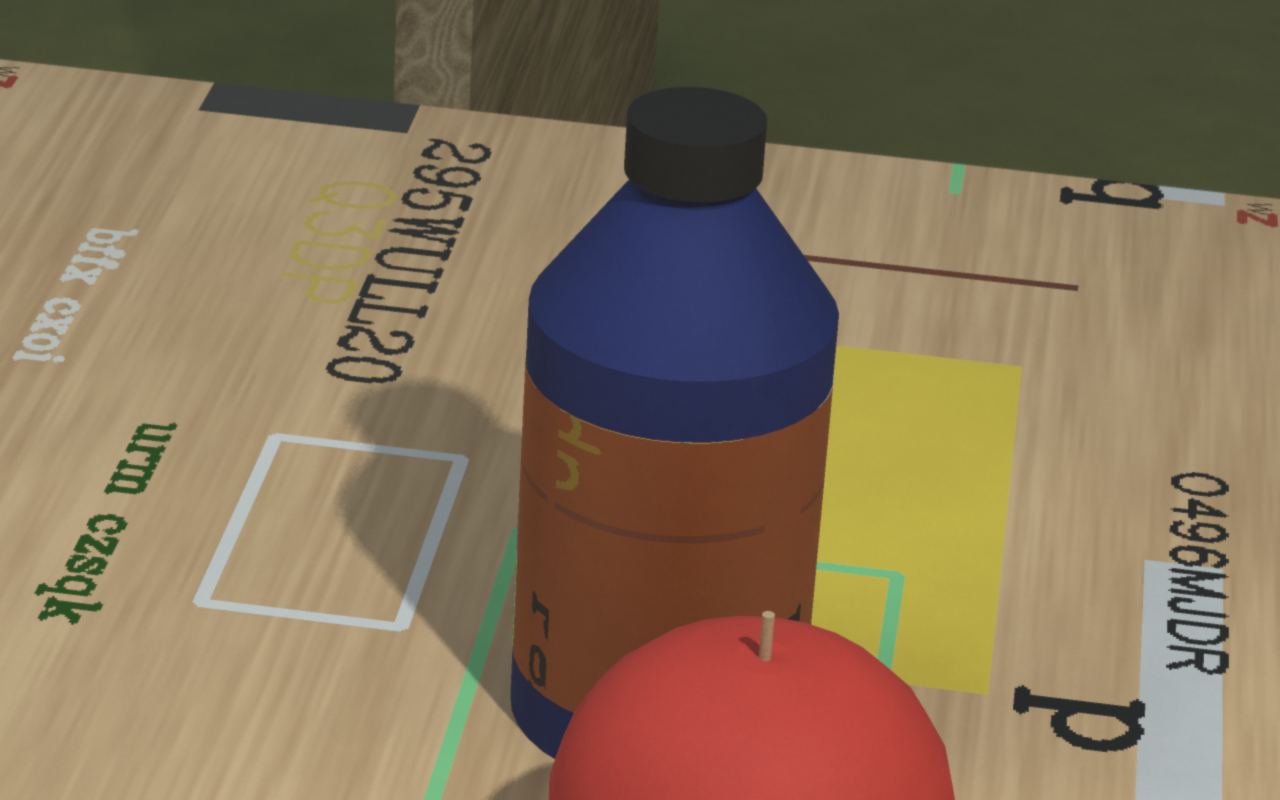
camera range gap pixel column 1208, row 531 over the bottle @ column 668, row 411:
0.16 m
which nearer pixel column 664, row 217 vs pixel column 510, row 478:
Pixel column 664, row 217
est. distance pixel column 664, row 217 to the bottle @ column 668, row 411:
0.04 m
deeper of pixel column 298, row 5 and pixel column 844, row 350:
Pixel column 298, row 5
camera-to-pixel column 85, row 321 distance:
1.02 m
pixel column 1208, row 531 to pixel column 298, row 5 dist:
1.85 m
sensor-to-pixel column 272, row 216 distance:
1.08 m
